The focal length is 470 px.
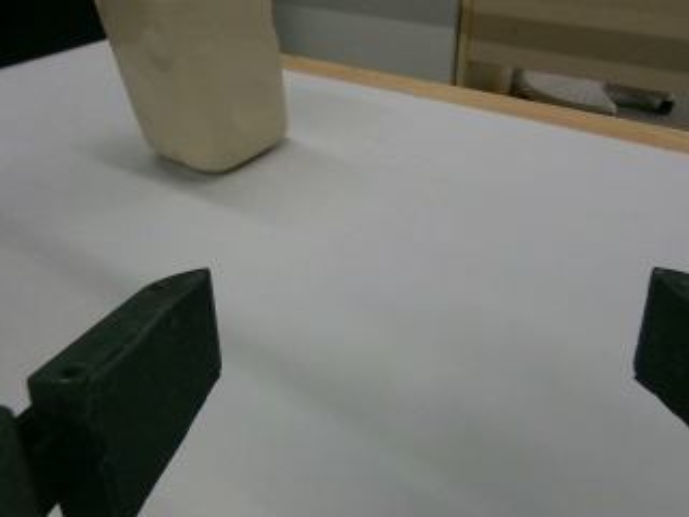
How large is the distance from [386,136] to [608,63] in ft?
3.900

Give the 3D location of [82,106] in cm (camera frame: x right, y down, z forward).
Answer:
(-22.6, -13.2, 42.6)

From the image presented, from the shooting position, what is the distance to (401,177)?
0.304m

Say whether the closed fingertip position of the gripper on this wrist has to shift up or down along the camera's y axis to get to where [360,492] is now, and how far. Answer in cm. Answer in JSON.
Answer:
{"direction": "down", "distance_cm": 6.9}

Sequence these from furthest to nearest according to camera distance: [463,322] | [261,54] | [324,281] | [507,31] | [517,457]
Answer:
[507,31], [261,54], [324,281], [463,322], [517,457]

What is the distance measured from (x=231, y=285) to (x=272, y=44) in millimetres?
163

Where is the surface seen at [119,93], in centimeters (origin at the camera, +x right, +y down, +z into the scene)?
(-20.4, -15.0, 44.4)

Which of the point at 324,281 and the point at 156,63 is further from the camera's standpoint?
the point at 156,63

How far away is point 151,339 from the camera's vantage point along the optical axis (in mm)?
73

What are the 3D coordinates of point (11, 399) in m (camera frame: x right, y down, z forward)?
(-0.127, 0.054, 0.191)

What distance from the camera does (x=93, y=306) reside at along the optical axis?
0.228m

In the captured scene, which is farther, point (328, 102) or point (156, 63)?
point (328, 102)

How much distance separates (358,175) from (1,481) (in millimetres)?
273

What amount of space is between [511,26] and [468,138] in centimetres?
118.4

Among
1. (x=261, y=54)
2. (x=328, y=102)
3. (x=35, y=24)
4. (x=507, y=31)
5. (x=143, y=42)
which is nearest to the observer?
(x=143, y=42)

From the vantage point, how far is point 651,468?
0.148 m

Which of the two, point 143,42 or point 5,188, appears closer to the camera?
point 143,42

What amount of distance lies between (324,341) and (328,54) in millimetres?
1649

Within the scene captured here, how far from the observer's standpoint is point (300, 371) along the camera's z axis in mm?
191

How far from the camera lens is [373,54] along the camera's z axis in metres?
1.569

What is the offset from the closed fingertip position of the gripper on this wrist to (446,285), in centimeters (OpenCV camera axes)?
(3.1, 0.7, 11.3)

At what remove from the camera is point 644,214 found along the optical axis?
0.258 meters

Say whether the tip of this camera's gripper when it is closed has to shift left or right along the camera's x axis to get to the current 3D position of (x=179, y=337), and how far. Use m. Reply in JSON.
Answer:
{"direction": "left", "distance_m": 0.046}

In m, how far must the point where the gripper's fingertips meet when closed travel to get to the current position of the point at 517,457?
0.086

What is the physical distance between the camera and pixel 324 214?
27.7 centimetres

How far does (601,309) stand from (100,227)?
0.270m

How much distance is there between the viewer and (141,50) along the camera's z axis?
10.79 inches
